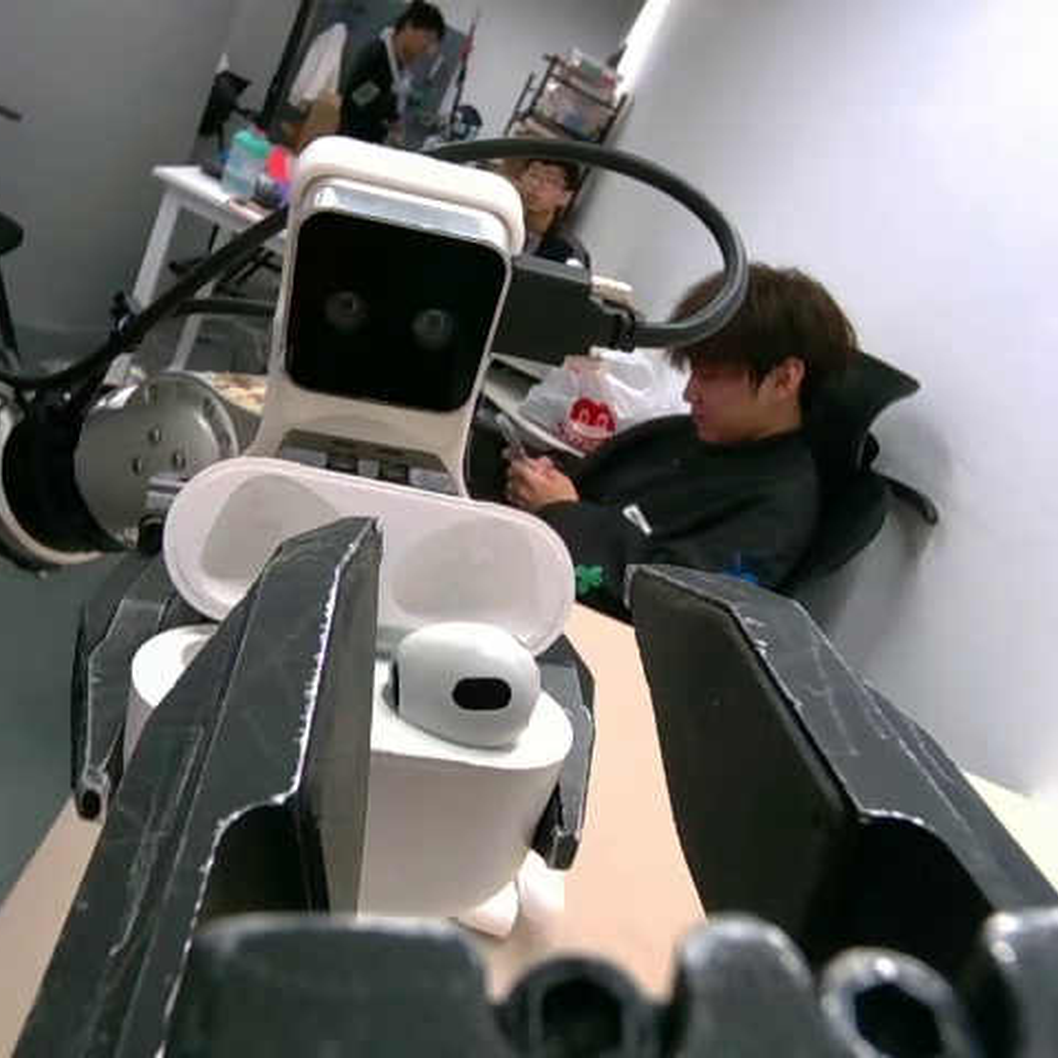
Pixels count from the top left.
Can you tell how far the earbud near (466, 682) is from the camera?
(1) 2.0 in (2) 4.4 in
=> 2
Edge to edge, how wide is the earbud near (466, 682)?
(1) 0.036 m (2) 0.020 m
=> 2
